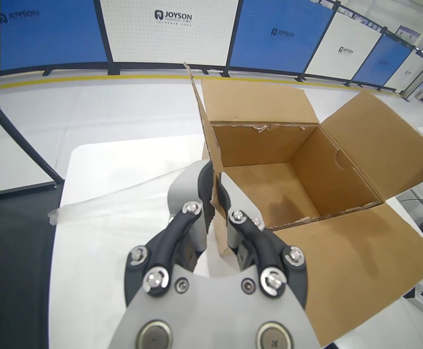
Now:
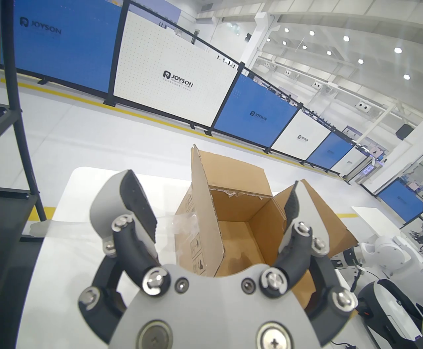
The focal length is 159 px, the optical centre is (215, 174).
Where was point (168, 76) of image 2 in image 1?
[160, 17]
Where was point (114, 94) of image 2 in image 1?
[114, 60]
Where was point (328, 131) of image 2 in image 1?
[378, 34]
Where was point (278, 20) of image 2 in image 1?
out of view
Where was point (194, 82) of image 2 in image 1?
[192, 12]
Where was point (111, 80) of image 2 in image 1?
[105, 44]
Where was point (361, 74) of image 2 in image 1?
out of view
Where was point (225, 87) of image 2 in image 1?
[232, 5]
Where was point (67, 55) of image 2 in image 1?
[55, 34]
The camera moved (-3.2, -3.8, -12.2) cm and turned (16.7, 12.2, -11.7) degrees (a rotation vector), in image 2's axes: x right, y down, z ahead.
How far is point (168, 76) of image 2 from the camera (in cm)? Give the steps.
In image 1: (160, 17)
Lens distortion: too large to triangulate
Depth by eye ≈ 201.8 cm
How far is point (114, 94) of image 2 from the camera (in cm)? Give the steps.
In image 1: (114, 60)
Lens distortion: too large to triangulate
Depth by eye ≈ 198.7 cm
